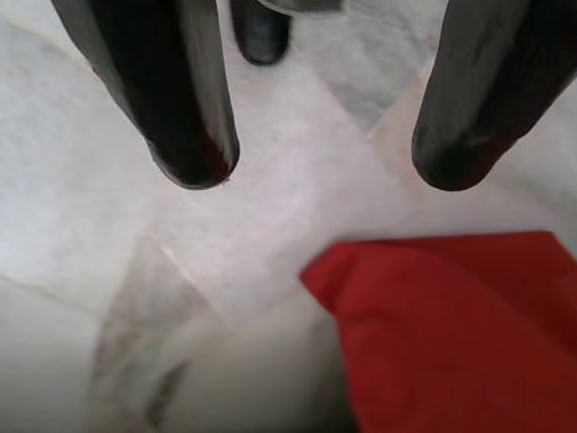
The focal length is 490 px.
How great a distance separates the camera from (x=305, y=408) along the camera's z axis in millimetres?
721

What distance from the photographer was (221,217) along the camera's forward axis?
0.642 metres

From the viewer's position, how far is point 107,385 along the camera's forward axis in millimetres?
679

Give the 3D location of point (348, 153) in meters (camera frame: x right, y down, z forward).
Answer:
(0.078, -0.081, 0.632)

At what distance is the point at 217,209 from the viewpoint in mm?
639

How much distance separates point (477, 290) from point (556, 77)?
43.8 centimetres

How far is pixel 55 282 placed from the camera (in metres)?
0.644

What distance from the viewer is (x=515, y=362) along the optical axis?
36.1 centimetres

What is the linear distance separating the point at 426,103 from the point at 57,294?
0.647m

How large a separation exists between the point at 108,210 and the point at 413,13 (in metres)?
0.457

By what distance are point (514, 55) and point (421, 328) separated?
436 millimetres

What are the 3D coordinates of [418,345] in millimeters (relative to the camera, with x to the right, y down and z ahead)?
(121, 119, 448)

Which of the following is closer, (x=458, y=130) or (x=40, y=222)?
(x=458, y=130)

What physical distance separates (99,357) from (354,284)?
35.3 cm

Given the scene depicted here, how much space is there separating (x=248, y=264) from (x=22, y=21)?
393mm

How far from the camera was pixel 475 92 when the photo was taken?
0.070 m

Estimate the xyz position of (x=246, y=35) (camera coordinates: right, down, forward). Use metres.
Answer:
(-0.049, -0.214, 0.578)

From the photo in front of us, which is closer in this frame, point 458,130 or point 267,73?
point 458,130

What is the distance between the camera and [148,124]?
0.072m

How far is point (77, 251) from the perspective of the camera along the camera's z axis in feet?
2.091
